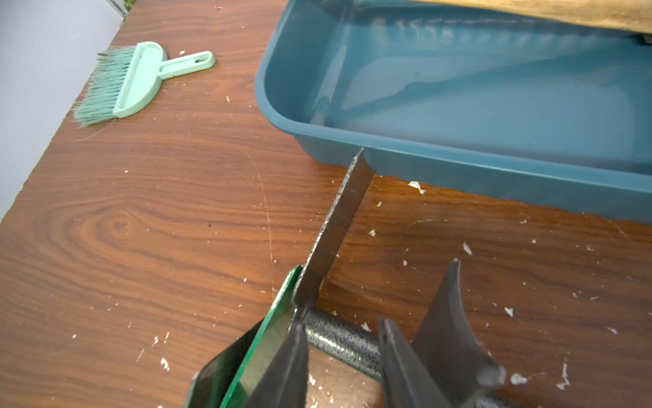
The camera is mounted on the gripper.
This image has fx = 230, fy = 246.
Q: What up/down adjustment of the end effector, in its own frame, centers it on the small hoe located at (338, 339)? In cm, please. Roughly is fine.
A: 5 centimetres down
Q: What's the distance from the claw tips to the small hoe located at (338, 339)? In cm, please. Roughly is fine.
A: 6 centimetres
